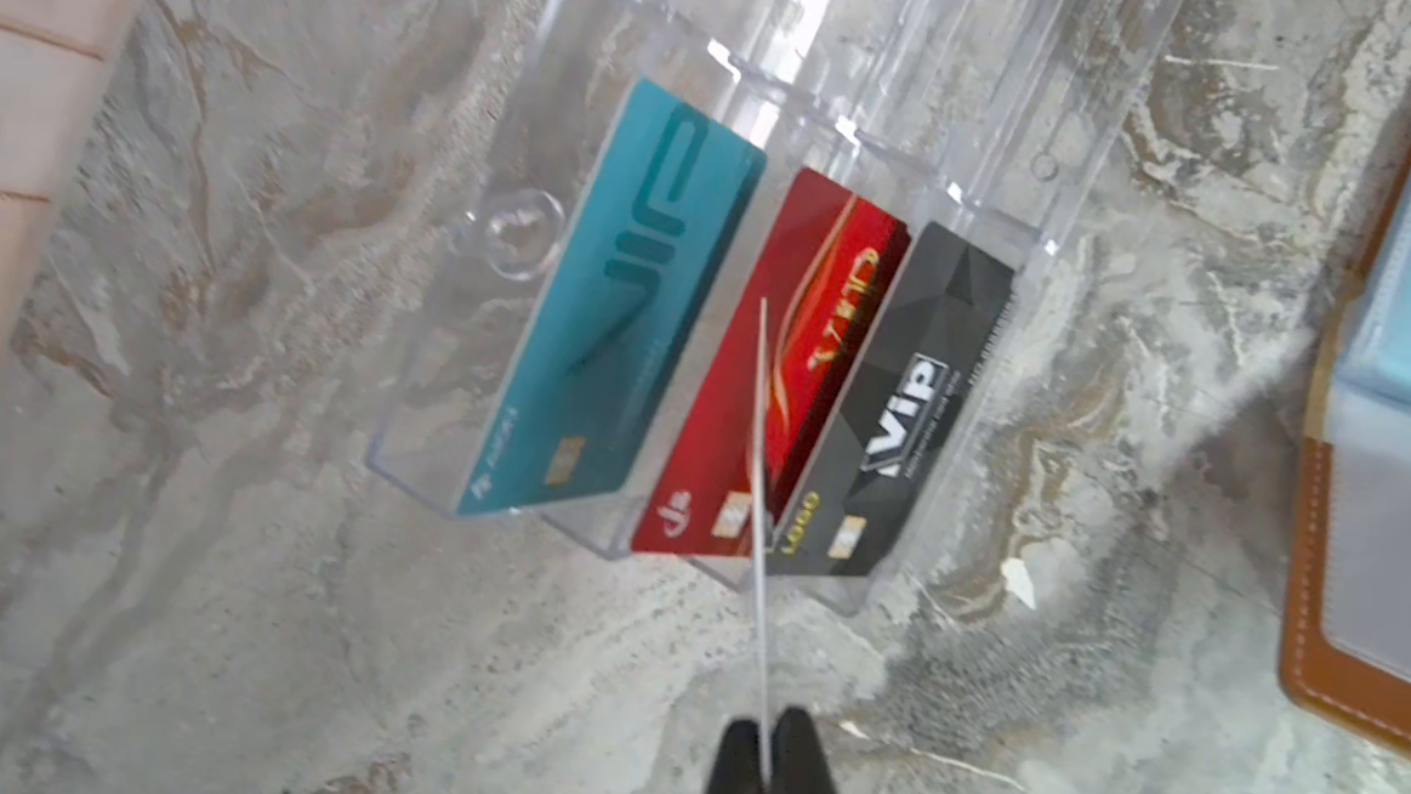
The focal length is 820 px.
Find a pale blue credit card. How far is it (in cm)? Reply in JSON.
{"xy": [672, 185], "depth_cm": 16.7}
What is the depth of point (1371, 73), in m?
0.199
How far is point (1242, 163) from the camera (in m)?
0.207
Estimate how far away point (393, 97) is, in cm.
28.1
